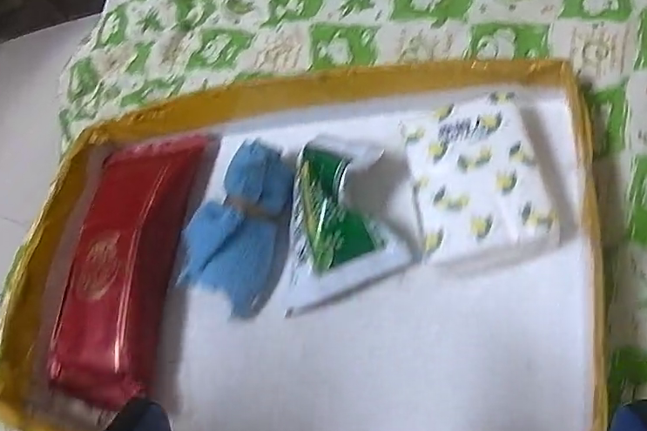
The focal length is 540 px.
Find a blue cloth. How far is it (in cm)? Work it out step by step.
Pixel: (238, 239)
Edge pixels: (210, 291), (285, 157)
Size in the image = sqrt((285 - 210)**2 + (291 - 157)**2) = 154 px
Real size ~ 7.3 cm
Depth = focal length * real size / size in the image = 540 * 7.3 / 154 = 25.6 cm
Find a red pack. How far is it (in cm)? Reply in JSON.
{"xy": [120, 274], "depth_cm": 25.1}
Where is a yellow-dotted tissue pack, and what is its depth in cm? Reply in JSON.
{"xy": [486, 178], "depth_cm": 21.6}
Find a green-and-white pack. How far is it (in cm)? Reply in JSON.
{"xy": [338, 218], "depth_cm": 22.8}
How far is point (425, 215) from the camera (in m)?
0.218
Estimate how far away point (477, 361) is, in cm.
21.2
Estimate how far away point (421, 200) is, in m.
0.222
